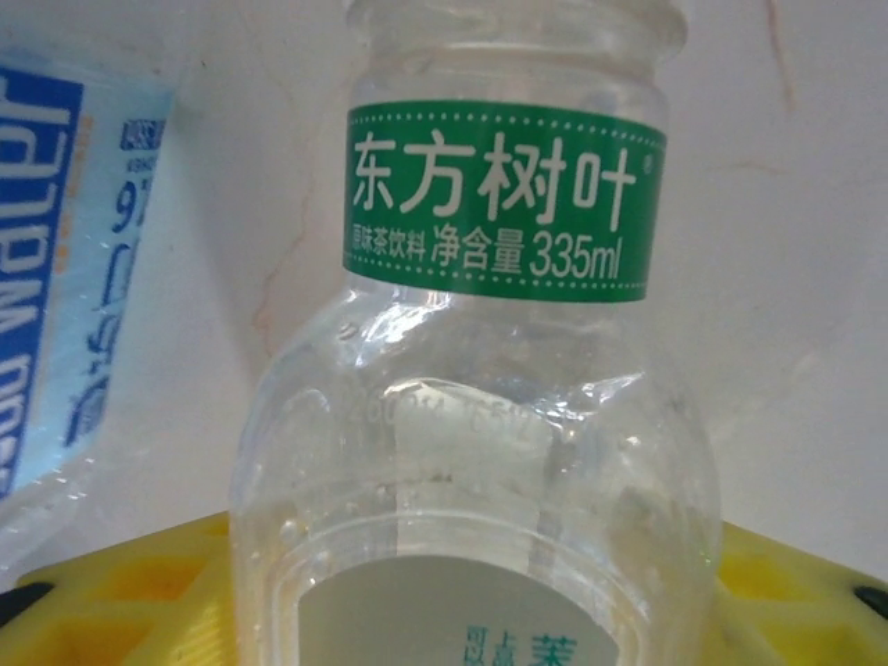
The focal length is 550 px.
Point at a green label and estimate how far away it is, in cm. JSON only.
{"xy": [479, 197], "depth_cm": 7.5}
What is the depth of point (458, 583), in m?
0.062
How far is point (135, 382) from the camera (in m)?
0.122
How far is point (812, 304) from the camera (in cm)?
9.1
